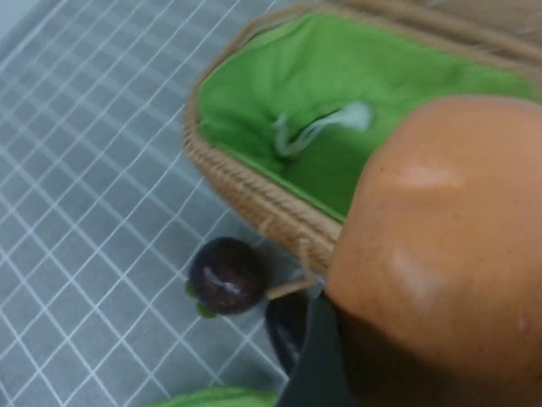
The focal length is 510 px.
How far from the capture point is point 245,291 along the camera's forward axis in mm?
392

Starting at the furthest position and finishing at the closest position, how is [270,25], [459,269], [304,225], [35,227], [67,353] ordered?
[35,227] → [67,353] → [270,25] → [304,225] → [459,269]

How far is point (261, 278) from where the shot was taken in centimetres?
40.9

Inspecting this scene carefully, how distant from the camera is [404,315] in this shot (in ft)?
0.31

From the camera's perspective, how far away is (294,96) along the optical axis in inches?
17.77

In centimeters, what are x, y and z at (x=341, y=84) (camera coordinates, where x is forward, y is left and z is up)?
(44.3, -6.1, 10.2)

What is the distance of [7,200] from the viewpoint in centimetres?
61.9

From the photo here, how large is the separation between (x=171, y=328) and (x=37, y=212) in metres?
0.25

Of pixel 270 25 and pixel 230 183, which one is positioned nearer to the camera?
pixel 230 183

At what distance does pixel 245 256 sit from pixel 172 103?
0.27m

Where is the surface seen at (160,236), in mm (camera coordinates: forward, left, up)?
(511, 111, -33)

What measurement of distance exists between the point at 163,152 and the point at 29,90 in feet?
0.92

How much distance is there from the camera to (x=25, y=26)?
2.612 ft

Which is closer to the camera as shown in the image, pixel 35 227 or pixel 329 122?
pixel 329 122

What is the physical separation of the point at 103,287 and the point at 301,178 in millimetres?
230

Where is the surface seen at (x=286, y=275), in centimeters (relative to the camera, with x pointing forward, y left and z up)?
(43.8, -1.3, -6.1)

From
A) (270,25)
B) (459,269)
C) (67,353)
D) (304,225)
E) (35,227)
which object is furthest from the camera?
(35,227)

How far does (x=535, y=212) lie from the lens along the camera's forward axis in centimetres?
8.9

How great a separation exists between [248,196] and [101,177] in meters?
0.29

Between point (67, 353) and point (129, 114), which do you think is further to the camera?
point (129, 114)

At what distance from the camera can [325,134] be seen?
446mm

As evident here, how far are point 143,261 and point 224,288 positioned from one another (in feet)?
0.48

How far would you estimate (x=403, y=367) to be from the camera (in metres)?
0.10
